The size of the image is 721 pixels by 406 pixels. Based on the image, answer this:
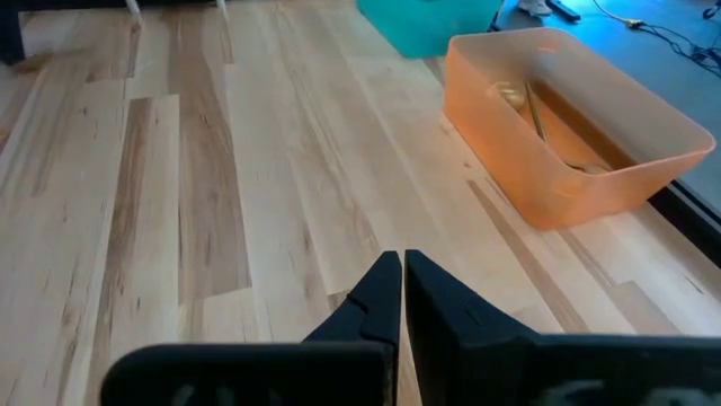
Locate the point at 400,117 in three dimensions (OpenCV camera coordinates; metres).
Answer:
(0.032, -0.083, 0.356)

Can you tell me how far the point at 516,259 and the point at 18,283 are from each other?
320 millimetres

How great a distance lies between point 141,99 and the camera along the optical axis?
13.66 inches

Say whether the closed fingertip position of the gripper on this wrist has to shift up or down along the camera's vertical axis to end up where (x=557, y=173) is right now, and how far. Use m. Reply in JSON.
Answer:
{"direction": "up", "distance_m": 0.038}

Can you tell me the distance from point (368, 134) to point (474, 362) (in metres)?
0.297

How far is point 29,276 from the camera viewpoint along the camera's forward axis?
0.224 m

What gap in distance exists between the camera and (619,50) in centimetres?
239.9

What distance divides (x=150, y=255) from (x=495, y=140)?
26.4 cm

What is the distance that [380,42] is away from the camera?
455 mm

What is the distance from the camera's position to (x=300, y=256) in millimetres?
248

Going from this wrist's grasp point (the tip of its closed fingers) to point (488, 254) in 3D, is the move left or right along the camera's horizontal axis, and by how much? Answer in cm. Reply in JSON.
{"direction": "right", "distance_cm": 7.5}

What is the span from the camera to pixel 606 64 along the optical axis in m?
0.315

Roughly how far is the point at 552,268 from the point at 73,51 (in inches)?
20.35

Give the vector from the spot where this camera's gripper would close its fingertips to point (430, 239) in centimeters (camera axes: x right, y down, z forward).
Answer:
(3.5, 0.7, 15.5)

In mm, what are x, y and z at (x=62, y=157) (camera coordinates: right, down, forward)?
(-246, -38, 292)

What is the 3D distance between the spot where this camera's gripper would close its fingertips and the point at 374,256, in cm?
14.4

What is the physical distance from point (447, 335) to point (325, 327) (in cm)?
2.1

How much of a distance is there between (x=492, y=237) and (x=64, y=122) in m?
0.375

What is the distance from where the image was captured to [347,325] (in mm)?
63

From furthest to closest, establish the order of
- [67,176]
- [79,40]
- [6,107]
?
[79,40] → [6,107] → [67,176]

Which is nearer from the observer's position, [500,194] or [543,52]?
[500,194]

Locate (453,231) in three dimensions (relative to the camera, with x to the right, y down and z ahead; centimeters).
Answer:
(6.3, 2.0, 27.0)

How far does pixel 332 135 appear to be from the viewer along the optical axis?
1.090 feet

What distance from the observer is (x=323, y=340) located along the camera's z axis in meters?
0.057

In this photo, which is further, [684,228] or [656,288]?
[684,228]

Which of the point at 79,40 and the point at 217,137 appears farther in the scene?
the point at 79,40

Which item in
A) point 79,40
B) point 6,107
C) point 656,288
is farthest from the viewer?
point 79,40
